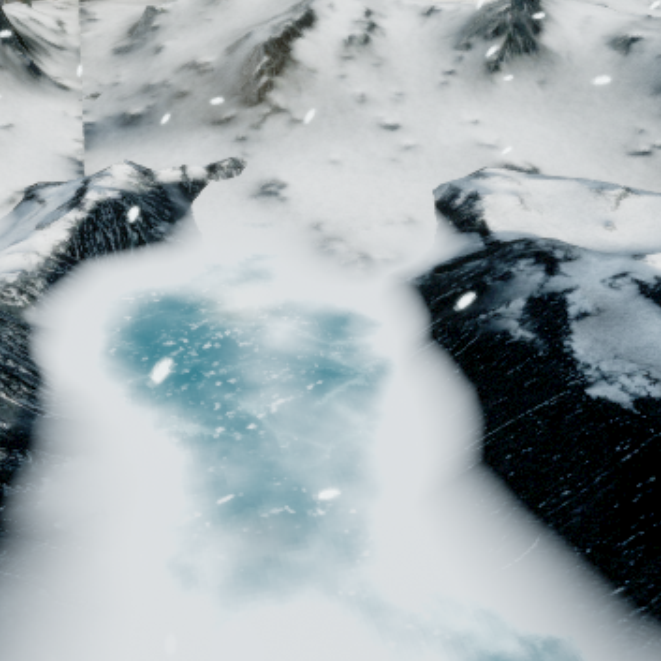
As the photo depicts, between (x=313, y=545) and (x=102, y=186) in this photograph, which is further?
(x=102, y=186)

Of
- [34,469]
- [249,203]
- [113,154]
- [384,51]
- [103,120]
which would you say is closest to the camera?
[34,469]

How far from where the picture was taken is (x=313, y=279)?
3484 millimetres

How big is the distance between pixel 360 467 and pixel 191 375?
1.02 metres

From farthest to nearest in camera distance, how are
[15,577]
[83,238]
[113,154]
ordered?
[113,154] → [83,238] → [15,577]

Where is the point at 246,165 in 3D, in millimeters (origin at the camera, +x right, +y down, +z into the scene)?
(-655, -1189, 4567)

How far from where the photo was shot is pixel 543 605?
1.74m

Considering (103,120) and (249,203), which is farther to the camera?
(103,120)

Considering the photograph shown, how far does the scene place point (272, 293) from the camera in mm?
3422

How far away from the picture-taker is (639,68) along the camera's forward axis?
585 centimetres

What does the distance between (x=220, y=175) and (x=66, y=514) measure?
3.14m

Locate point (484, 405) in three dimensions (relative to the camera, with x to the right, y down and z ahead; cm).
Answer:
(57, 30, 237)

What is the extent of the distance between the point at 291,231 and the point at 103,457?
2.20 meters

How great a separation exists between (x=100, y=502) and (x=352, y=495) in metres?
0.95

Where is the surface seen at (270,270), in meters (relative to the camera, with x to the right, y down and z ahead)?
(-0.38, -0.34, 3.60)

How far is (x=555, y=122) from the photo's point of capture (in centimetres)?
538

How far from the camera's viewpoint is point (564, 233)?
12.7 ft

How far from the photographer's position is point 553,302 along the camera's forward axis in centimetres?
265

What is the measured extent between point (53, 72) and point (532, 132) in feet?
14.5

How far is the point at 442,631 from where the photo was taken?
5.89 feet

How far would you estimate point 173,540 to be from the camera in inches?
76.6

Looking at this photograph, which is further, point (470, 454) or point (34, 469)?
point (470, 454)

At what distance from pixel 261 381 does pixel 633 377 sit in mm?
1539
